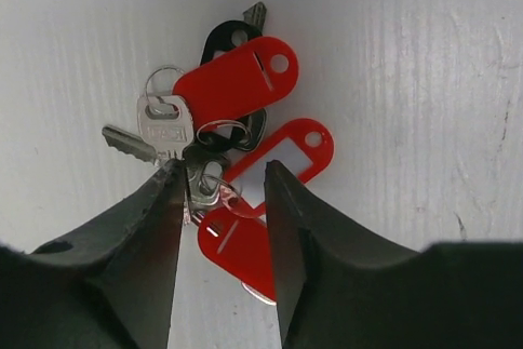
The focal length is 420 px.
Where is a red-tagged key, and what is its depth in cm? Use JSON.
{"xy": [254, 75], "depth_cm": 14.3}
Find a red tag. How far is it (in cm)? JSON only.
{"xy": [235, 242], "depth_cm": 16.5}
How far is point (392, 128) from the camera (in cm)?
14.8
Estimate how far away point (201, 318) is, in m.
0.188
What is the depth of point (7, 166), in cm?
18.4
